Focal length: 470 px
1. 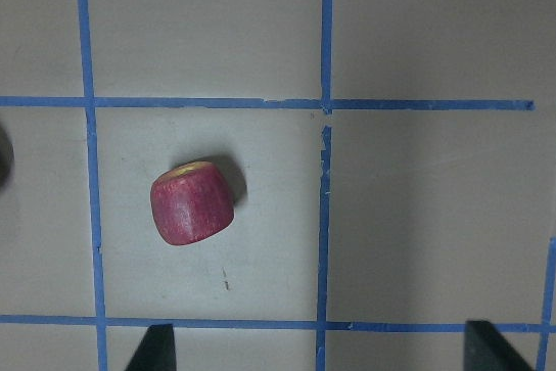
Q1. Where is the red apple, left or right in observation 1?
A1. left

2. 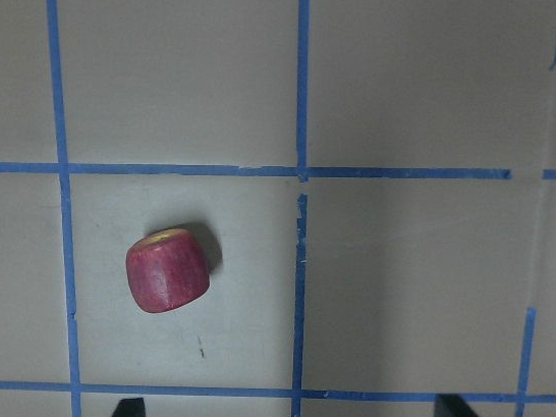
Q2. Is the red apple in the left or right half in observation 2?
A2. left

